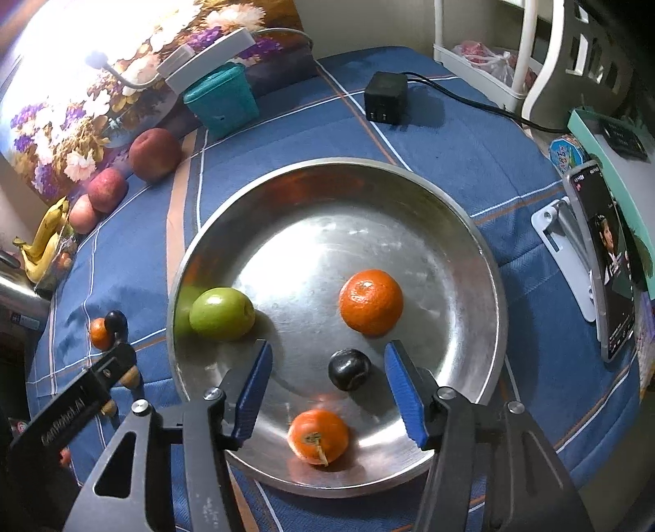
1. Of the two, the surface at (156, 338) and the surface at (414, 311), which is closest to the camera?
The surface at (414, 311).
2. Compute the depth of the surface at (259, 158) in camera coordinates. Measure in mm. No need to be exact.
Approximately 242 mm.
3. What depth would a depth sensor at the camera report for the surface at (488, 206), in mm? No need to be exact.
Approximately 179 mm.
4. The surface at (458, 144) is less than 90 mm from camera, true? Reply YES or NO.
NO.
